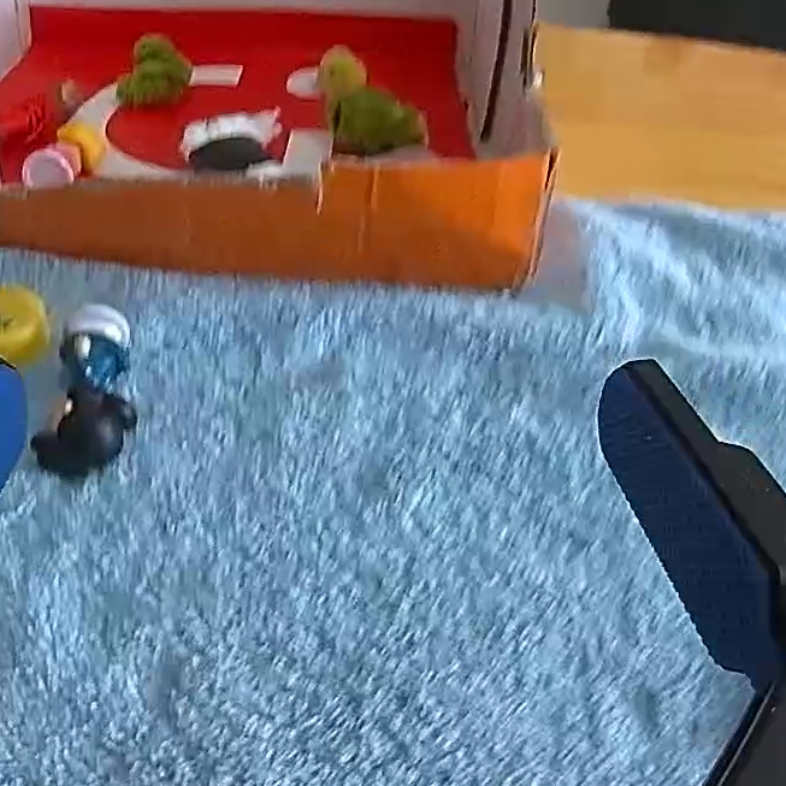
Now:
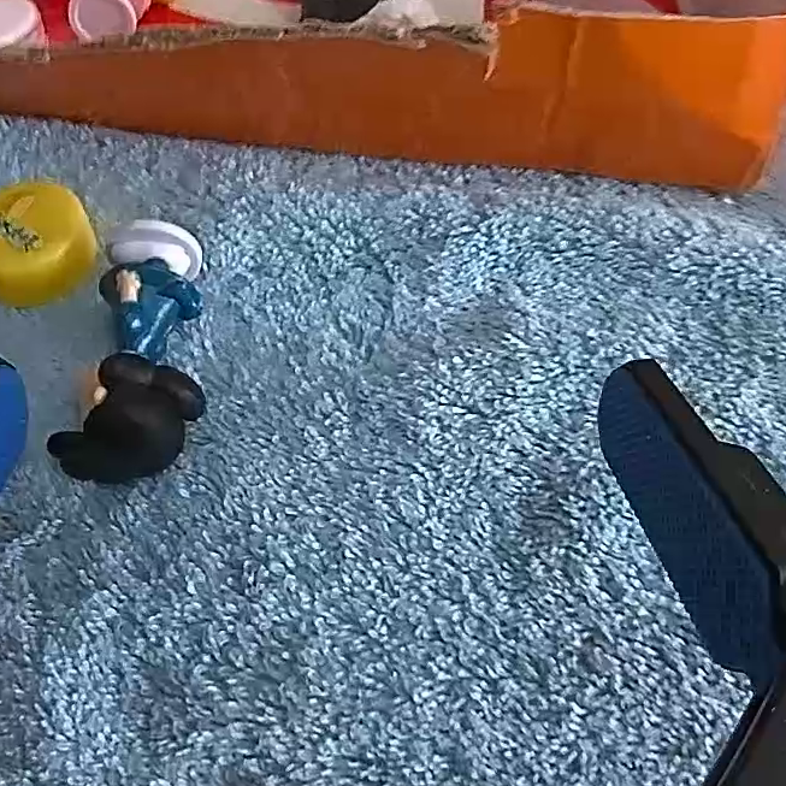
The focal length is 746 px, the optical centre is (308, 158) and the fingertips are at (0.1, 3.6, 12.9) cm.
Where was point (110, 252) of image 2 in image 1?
[66, 328]
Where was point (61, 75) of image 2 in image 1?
[28, 206]
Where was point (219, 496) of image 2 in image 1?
[148, 481]
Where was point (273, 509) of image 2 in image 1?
[186, 487]
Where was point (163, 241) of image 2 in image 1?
[103, 320]
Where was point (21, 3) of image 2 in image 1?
out of view
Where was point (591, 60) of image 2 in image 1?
[386, 197]
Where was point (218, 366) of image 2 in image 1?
[142, 403]
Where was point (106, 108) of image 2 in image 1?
[55, 237]
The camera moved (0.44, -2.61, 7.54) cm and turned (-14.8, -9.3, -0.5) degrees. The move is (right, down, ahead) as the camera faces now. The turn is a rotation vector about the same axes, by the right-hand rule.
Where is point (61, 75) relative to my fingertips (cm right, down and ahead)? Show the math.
In image 1: (28, 206)
Lens distortion: too large to triangulate
Estimated depth ≈ 17.1 cm
Right of the camera ≈ -5.9 cm
Down from the camera ≈ -2.0 cm
Offset = (right, down, depth) - fingertips = (-5.9, -2.0, 17.1) - (0.1, 3.6, 12.9) = (-6.0, -5.6, 4.2) cm
Between the fingers? no
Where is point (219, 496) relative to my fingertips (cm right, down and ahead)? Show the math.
In image 1: (148, 481)
Lens distortion: noticeable, but triangulation still works here
Corrected for the turn = (148, 481) rotated by (14.8, 9.3, 0.5) degrees = (277, 266)
Disparity in y = 266 - 496 = -230 px
Pixels from centre = 266 - 158 = 108 px
Depth = (focal length * move down - pixels from centre * move ahead) / disparity = (746 * (-2.61) - 108 * 7.54) / (-230) = (-1947.06 - 814.32) / (-230) = -2761.38 / (-230) = 12.0 cm
Right of the camera ≈ -1.5 cm
Down from the camera ≈ 5.9 cm
Offset = (right, down, depth) - fingertips = (-1.5, 5.9, 12.0) - (0.1, 3.6, 12.9) = (-1.6, 2.3, -0.9) cm
Between the fingers? no
